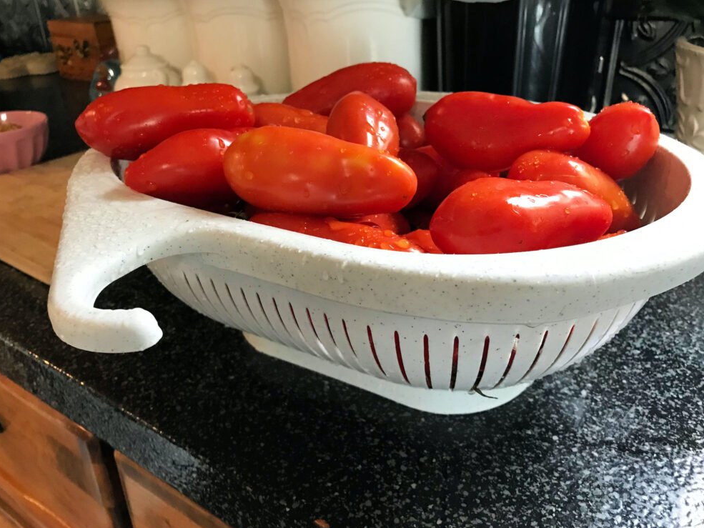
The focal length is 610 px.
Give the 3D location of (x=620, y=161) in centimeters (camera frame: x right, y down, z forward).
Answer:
(20, -7, 44)

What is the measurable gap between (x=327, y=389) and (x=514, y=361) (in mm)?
161

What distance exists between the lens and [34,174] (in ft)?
2.95

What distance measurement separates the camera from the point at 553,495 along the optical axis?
37 cm

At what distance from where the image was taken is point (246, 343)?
20.2 inches

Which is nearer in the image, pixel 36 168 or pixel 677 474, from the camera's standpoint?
pixel 677 474

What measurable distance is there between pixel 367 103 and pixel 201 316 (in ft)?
0.81

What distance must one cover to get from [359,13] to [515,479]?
50 cm

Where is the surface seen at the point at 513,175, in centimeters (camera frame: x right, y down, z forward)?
(11, -6, 43)

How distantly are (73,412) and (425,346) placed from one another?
32cm

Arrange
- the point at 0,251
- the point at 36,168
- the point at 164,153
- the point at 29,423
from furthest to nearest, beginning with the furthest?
the point at 36,168, the point at 0,251, the point at 29,423, the point at 164,153

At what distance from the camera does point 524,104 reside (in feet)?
1.46

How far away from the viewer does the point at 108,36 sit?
1426 mm

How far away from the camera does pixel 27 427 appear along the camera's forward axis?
1.89 feet

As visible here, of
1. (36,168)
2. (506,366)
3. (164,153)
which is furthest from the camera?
(36,168)

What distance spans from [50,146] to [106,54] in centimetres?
39

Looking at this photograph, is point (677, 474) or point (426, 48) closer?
point (677, 474)

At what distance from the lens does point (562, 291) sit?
28cm

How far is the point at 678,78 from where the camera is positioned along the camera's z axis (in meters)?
0.69

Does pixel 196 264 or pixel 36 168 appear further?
pixel 36 168

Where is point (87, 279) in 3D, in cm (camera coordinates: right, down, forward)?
(-14, 1, 32)

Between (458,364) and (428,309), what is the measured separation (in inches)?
2.6

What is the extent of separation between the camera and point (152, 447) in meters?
0.43
